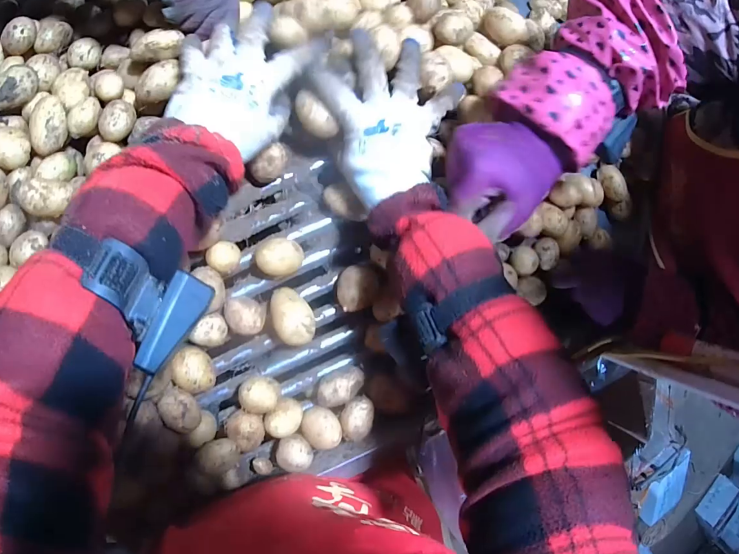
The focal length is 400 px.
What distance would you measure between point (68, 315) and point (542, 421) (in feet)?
0.906

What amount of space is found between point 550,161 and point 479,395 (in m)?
0.203

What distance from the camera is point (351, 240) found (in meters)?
0.434

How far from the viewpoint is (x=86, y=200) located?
0.196 metres

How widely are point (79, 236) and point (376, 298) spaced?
11.87 inches

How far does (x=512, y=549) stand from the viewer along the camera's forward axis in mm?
171

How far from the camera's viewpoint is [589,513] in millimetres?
164

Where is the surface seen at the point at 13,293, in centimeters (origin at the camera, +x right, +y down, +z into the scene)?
(-18.8, 0.1, 14.9)

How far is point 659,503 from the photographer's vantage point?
1694mm

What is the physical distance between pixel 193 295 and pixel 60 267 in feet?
0.295

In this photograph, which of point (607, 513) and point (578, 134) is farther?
point (578, 134)

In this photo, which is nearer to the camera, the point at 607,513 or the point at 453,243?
the point at 607,513

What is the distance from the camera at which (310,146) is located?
0.408 metres

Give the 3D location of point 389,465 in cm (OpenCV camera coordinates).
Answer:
(3.1, 23.8, 46.6)

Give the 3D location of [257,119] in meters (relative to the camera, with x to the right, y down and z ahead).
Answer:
(-0.086, -0.131, 0.296)

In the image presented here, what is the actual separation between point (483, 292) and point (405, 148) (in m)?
0.152

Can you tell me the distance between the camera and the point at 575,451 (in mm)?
194

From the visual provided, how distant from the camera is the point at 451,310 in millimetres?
287

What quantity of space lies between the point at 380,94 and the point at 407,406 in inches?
13.51

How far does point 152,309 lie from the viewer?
8.71 inches
